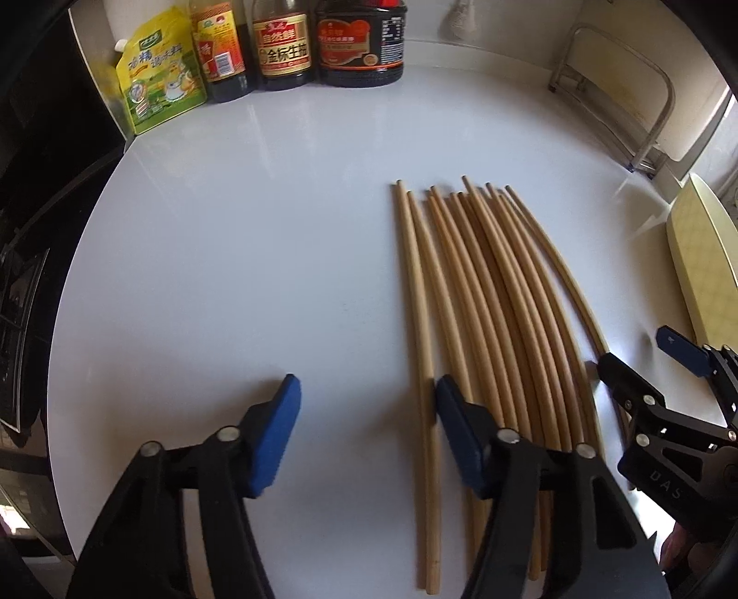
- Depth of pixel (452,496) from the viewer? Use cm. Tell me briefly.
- Pixel (452,496) appears at a camera distance of 10.4cm.
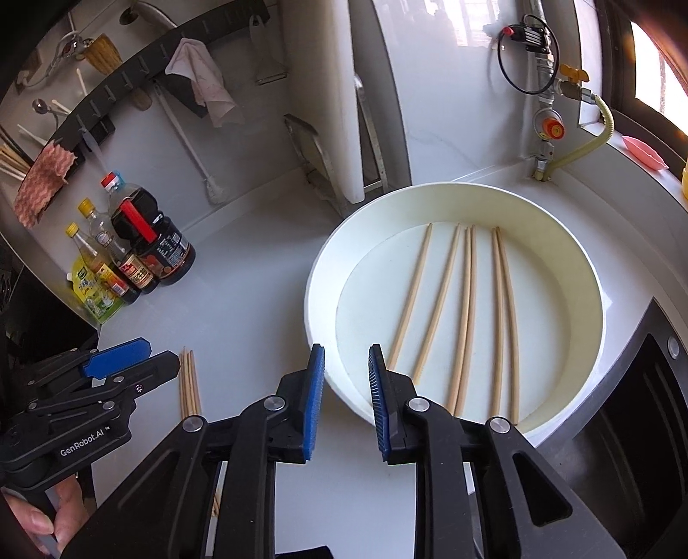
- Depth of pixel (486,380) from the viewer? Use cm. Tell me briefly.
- Pixel (486,380) appears at a camera distance of 20.4cm.
